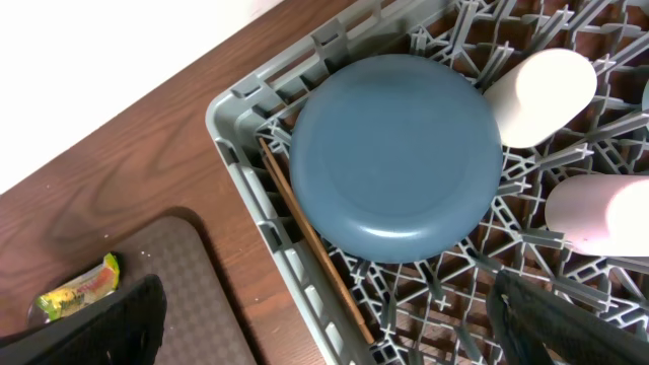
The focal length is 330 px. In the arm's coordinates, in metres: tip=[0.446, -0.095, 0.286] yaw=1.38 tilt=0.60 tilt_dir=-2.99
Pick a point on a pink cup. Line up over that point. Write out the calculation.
Pink cup: pixel (598, 214)
Where the gripper would land: (373, 251)
Error right in the picture ≈ 0.171 m
Error up in the picture ≈ 0.031 m
Picture right, in the arm's axes = (cos(yaw), sin(yaw)) = (cos(1.38), sin(1.38)) = (0.190, 0.982)
Picture up, in the arm's axes = (-sin(yaw), cos(yaw)) = (-0.982, 0.190)
Move = error right × picture right + error up × picture up = 0.171 × (0.190, 0.982) + 0.031 × (-0.982, 0.190) = (0.002, 0.174) m
Goal = tip + move = (0.446, -0.095) + (0.002, 0.174) = (0.448, 0.079) m
Length of the move = √(0.002² + 0.174²) = 0.174 m
Lined up already (within 0.02 m)? 0.174 ≥ 0.02, so no
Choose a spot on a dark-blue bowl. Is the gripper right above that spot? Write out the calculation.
Dark-blue bowl: pixel (395, 152)
Where the gripper would land: (373, 251)
Error right in the picture ≈ 0.021 m
Error up in the picture ≈ 0.081 m
Picture right, in the arm's axes = (cos(yaw), sin(yaw)) = (cos(1.38), sin(1.38)) = (0.190, 0.982)
Picture up, in the arm's axes = (-sin(yaw), cos(yaw)) = (-0.982, 0.190)
Move = error right × picture right + error up × picture up = 0.021 × (0.190, 0.982) + 0.081 × (-0.982, 0.190) = (-0.076, 0.036) m
Goal = tip + move = (0.446, -0.095) + (-0.076, 0.036) = (0.370, -0.059) m
Length of the move = √((-0.076)² + 0.036²) = 0.084 m
Lined up (within 0.02 m)? 0.084 ≥ 0.02, so no
